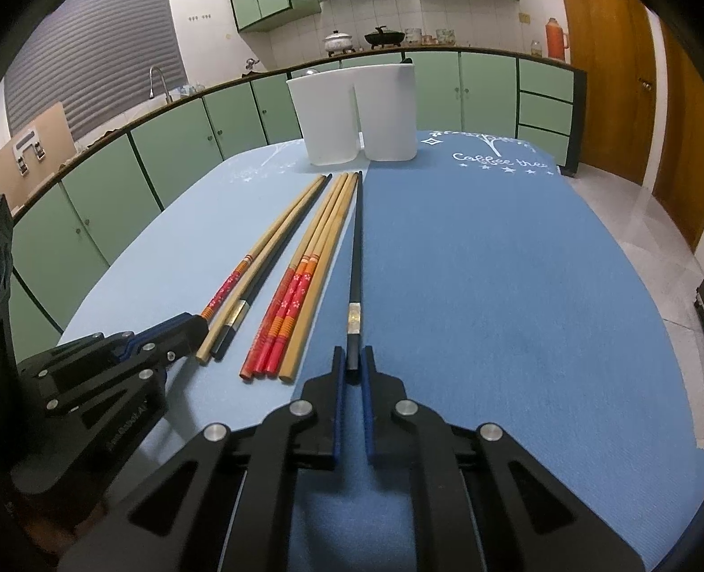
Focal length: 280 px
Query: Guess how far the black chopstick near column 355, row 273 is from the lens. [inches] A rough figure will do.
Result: It's 7 in away.
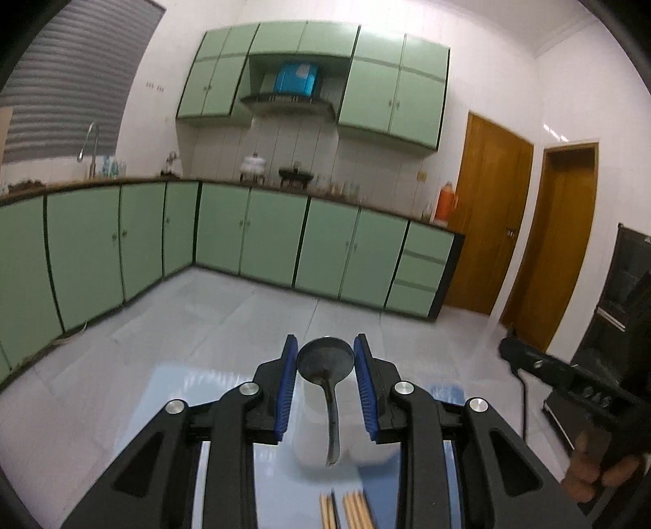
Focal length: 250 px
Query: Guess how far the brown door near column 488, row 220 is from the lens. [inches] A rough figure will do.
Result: It's 83 in away.
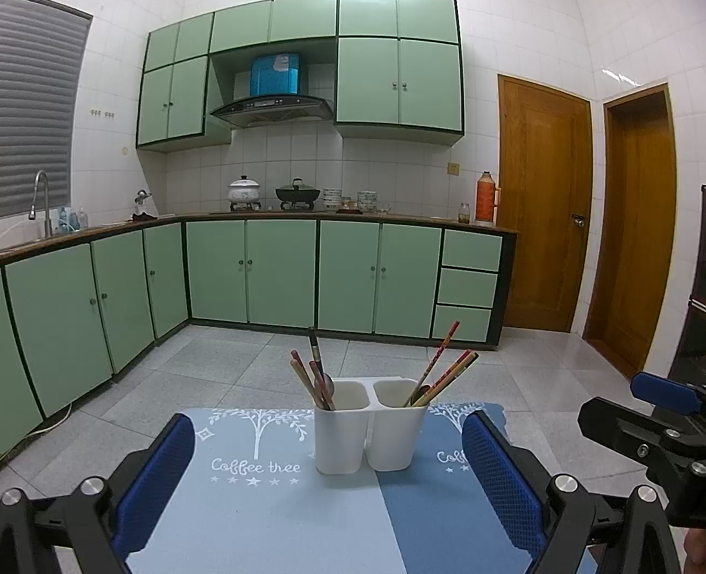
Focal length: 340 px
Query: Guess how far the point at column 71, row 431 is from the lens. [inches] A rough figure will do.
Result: It's 37 in away.
